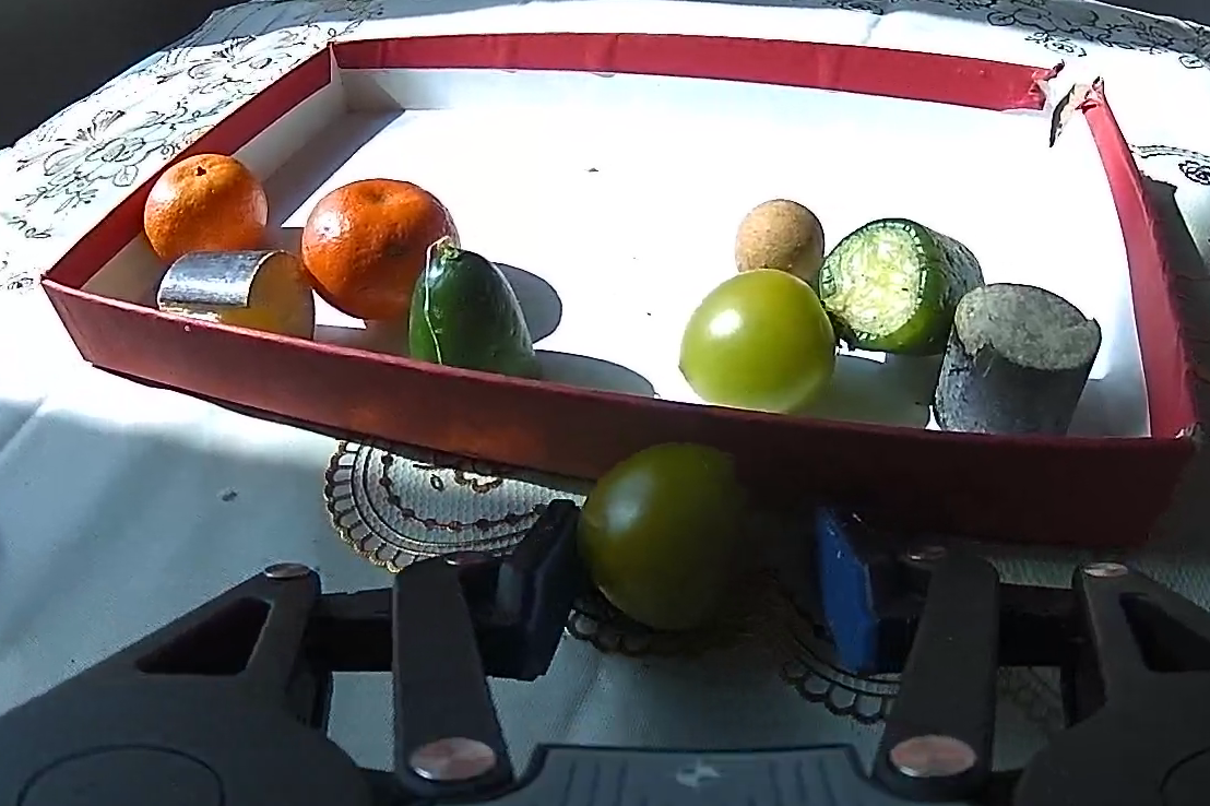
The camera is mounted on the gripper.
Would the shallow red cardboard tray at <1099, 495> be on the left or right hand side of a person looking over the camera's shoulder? Right.
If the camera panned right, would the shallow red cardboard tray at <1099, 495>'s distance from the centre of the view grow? No.
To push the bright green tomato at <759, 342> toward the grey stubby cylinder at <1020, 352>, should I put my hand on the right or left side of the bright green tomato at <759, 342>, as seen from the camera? Left.
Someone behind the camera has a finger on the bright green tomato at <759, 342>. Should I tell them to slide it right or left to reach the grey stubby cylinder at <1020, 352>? Right.
